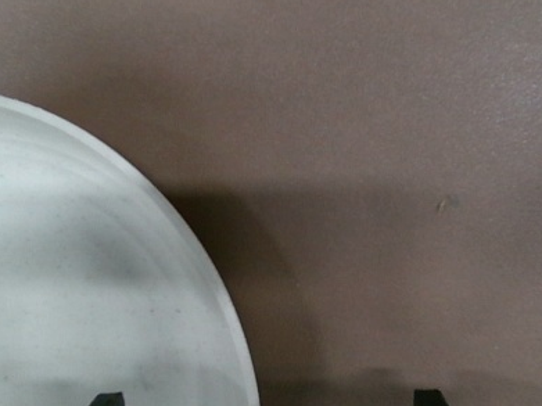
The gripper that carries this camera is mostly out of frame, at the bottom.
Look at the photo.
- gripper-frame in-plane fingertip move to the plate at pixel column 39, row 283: Left by 79 millimetres, up by 33 millimetres.
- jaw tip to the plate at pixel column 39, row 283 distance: 88 millimetres.
